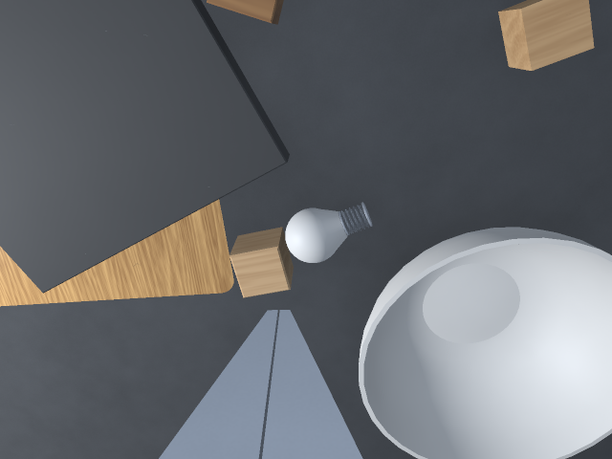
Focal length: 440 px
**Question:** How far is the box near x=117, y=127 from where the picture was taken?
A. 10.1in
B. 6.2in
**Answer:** A

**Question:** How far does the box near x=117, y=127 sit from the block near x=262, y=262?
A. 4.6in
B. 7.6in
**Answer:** A

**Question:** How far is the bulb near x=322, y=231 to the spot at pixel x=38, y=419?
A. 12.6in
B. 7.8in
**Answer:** A

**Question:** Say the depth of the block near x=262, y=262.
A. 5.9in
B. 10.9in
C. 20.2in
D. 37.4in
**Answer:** B

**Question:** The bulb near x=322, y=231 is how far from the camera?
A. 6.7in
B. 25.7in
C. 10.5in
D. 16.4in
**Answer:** C

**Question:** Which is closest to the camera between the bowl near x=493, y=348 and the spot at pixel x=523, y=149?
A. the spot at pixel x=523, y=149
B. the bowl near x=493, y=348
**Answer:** A

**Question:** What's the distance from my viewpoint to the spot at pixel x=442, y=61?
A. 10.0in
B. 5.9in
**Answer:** A

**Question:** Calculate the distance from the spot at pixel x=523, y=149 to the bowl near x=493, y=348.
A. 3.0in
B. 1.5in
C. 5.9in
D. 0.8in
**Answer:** C

